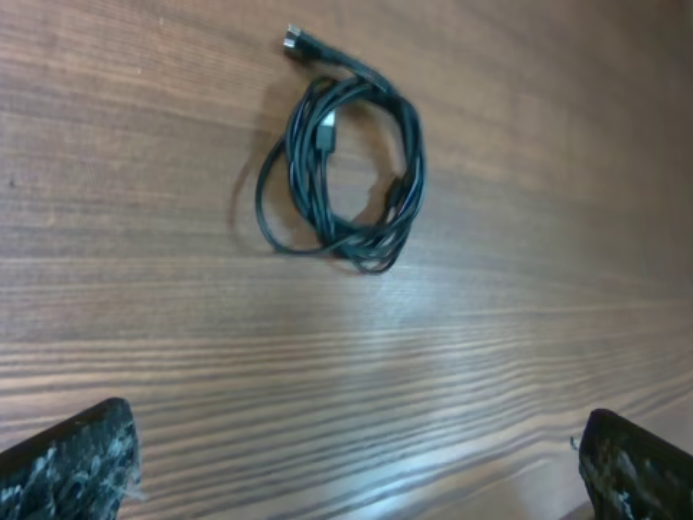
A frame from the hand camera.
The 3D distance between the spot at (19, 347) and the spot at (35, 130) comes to 10 cm.
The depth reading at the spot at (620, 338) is 55 cm.
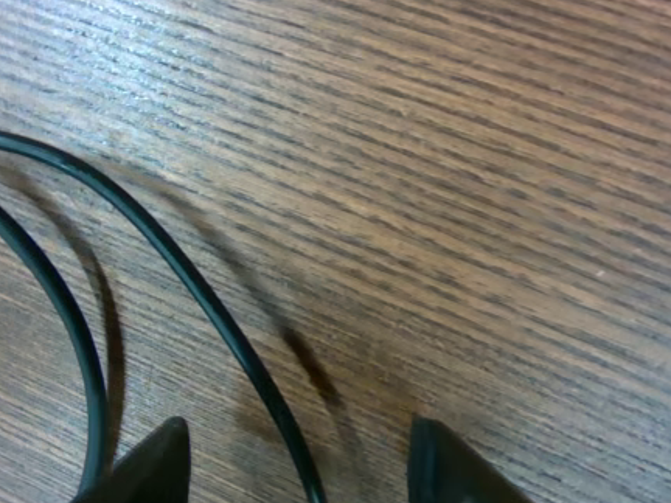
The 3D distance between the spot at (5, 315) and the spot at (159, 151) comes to 5 cm.
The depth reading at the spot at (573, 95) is 9 cm.
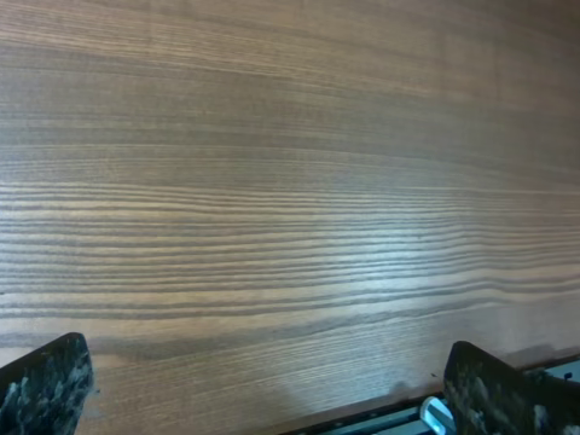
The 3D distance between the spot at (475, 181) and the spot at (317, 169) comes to 23 cm.
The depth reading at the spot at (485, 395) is 8 cm.
